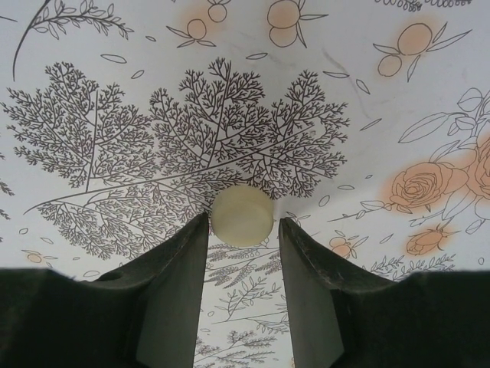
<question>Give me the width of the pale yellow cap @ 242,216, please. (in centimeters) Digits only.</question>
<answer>2.9</answer>
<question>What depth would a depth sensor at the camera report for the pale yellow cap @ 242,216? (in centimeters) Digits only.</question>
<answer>13.8</answer>
